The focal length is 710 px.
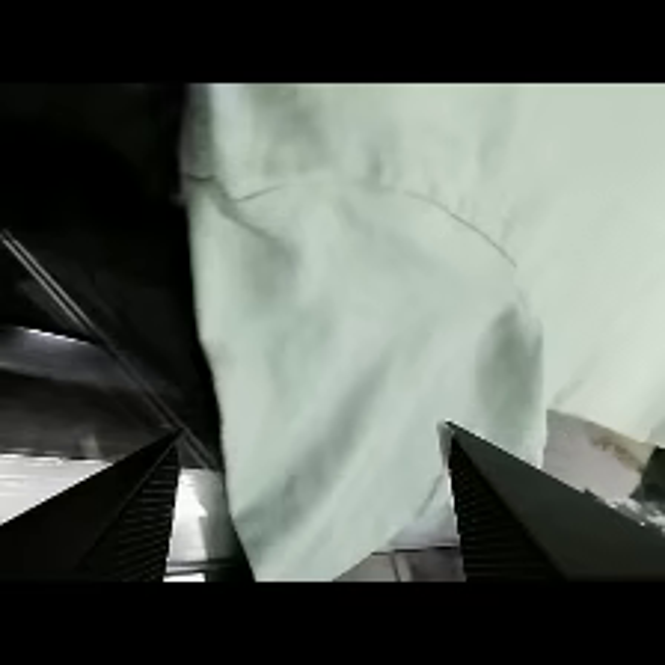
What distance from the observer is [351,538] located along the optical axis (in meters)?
0.317

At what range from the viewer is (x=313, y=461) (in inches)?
10.28

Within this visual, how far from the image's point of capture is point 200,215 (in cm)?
19.0

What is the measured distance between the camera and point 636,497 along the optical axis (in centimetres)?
75.1

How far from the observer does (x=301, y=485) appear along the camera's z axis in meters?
0.264

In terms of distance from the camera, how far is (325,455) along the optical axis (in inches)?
10.32

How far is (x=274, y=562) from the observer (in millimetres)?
273

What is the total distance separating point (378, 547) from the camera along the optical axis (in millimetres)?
344

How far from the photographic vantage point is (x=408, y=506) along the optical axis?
33.7 cm
